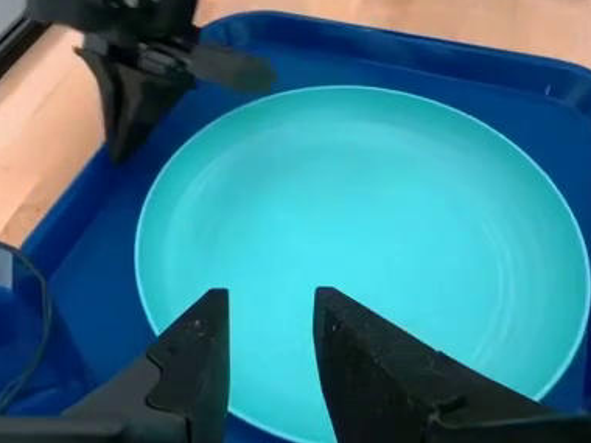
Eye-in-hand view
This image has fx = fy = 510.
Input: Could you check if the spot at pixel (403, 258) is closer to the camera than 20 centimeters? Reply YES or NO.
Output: NO
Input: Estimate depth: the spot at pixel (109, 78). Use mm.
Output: 320 millimeters
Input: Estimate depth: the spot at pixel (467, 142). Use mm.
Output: 348 millimeters
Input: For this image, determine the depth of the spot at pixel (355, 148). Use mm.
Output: 369 millimeters
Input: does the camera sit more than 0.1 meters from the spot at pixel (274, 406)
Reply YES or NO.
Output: YES
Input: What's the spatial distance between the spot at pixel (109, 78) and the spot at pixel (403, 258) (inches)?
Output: 8.7 inches
